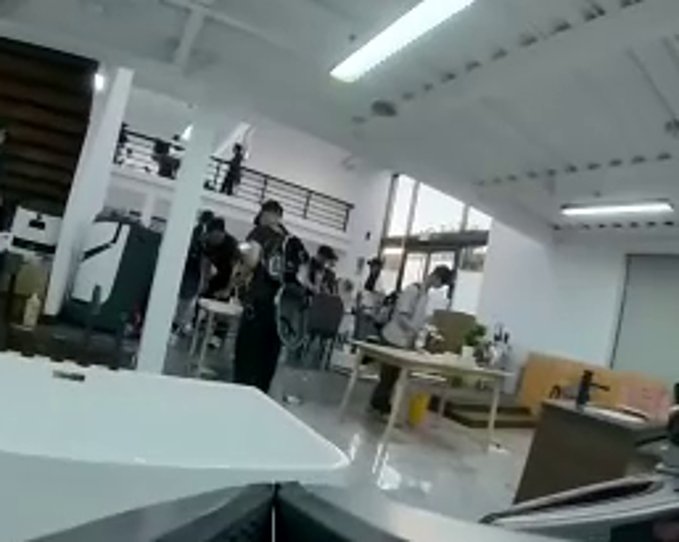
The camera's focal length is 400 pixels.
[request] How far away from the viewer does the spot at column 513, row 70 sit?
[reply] About 2.51 metres.
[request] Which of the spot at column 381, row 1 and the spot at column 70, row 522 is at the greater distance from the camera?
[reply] The spot at column 381, row 1.
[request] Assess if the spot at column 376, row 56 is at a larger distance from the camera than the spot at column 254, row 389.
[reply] Yep.
